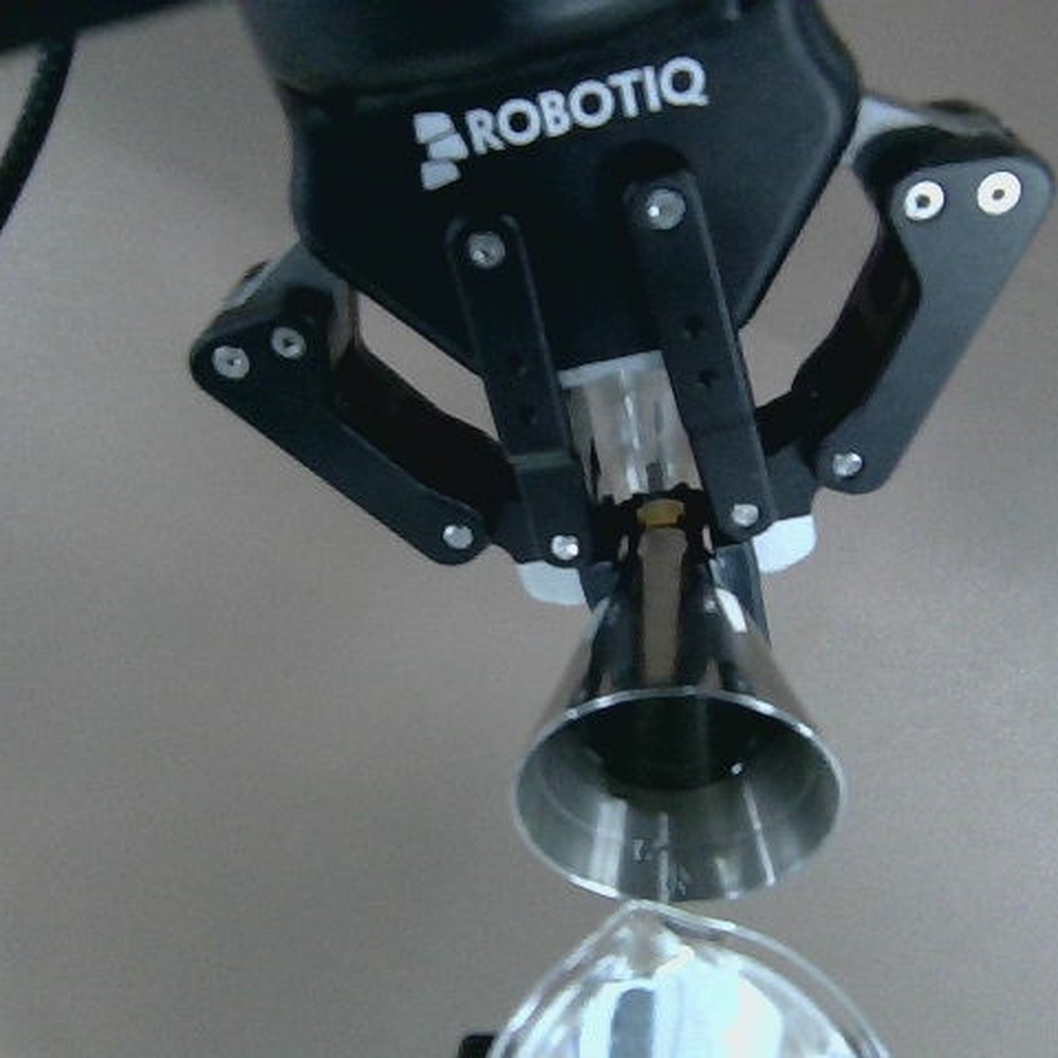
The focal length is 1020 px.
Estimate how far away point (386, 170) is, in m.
0.138
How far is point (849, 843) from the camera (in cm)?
41.1
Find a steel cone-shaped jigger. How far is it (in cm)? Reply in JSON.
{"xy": [675, 781], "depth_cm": 19.2}
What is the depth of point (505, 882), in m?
0.416
